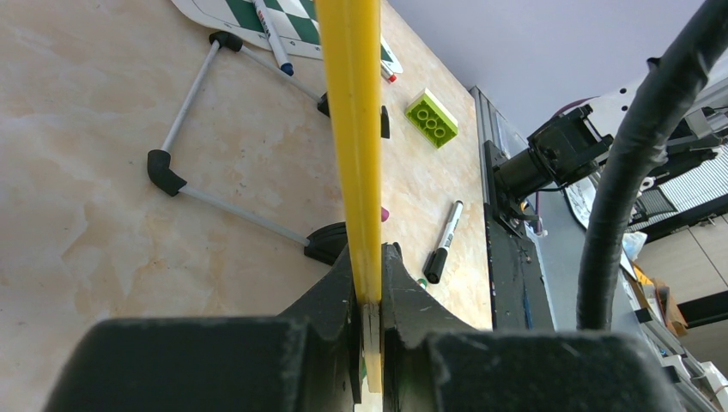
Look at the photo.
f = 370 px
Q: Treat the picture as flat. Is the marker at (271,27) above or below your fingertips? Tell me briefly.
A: The marker at (271,27) appears above the fingertips in the picture.
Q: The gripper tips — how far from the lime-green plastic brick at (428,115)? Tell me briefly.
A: Measured from the fingertips, the lime-green plastic brick at (428,115) is 35.0 centimeters away.
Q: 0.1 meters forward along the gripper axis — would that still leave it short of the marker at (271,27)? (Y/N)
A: Y
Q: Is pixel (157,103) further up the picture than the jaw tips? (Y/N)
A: Y.
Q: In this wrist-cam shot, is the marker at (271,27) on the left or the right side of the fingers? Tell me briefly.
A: In the photo, the marker at (271,27) is found to the left of the gripper.
